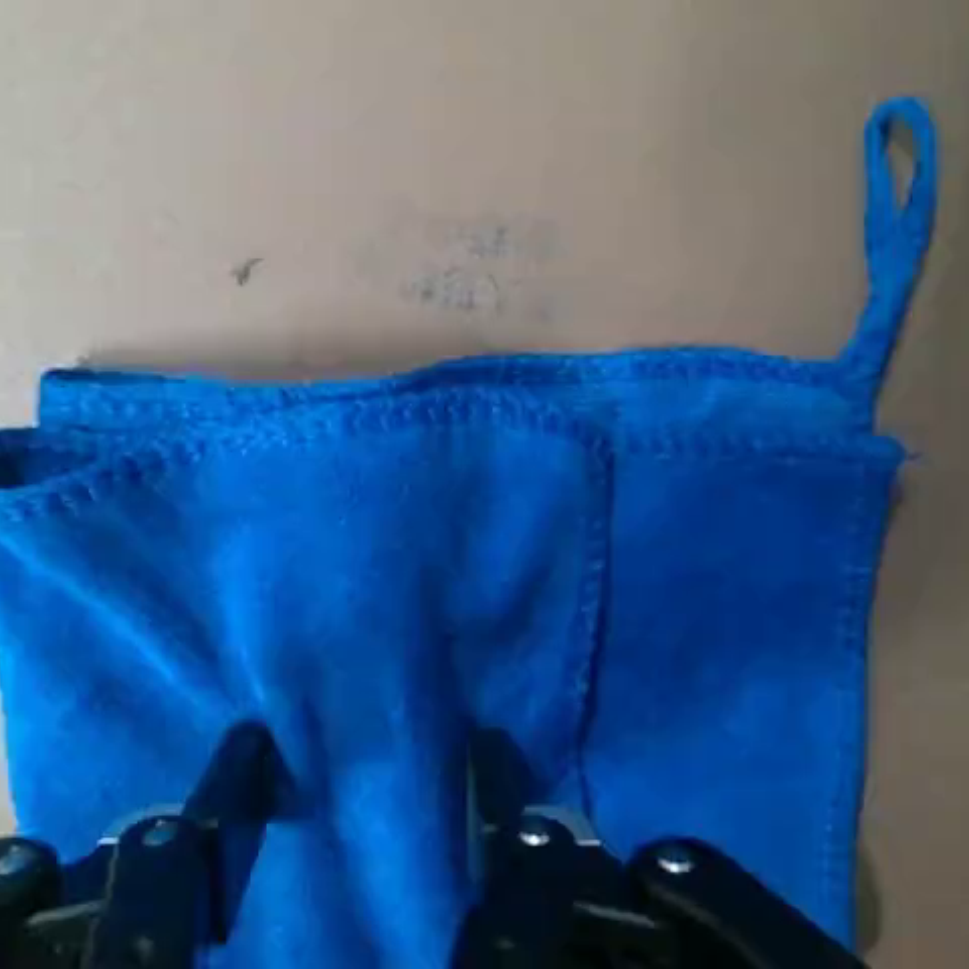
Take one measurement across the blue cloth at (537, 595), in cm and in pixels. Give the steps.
Physical size ~ 16.9 cm
Edges: (5, 717), (885, 516)
Size in the image = sqrt((885 - 5)**2 + (717 - 516)**2) = 903 px
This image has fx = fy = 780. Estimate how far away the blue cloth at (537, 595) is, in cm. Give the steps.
Distance = focal length * physical size / size in the image = 780 * 16.9 / 903 = 14.6 cm
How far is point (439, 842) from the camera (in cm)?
14.7
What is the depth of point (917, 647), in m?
0.159
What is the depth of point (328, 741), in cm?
14.5
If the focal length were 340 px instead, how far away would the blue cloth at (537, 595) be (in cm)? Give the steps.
Distance = focal length * physical size / size in the image = 340 * 16.9 / 903 = 6.4 cm
